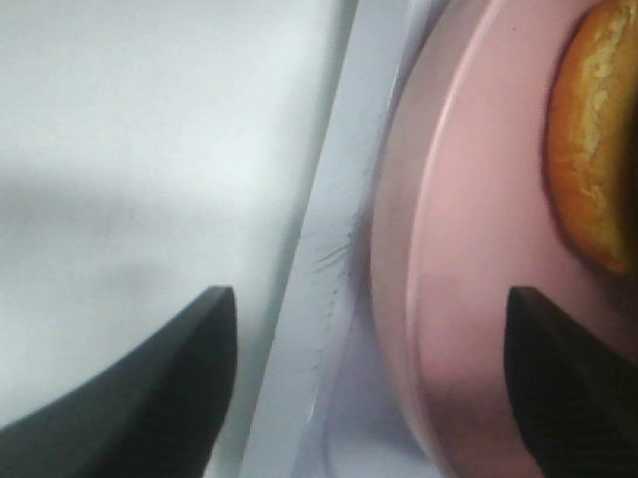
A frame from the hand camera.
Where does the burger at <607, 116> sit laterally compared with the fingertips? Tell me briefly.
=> Close to 8.0 centimetres to the right.
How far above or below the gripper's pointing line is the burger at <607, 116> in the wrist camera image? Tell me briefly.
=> Roughly 2.0 centimetres up.
